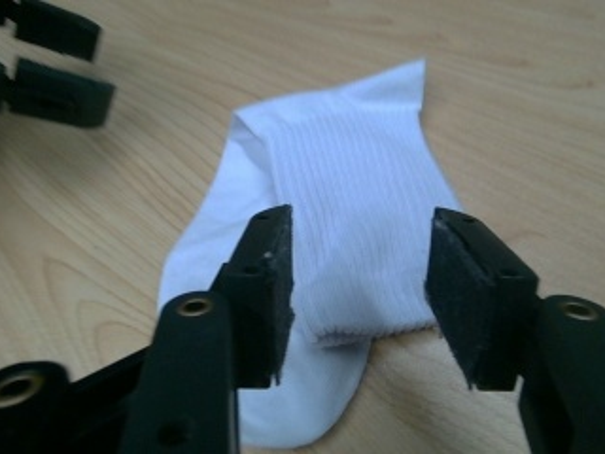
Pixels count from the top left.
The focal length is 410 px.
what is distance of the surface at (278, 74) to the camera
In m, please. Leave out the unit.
0.232
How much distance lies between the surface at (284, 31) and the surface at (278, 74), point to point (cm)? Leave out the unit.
4.6
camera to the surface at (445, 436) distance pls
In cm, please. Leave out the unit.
11.6
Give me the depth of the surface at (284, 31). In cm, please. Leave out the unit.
25.9
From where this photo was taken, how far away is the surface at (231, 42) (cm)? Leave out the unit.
26.1
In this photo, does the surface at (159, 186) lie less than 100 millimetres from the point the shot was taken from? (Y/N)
N
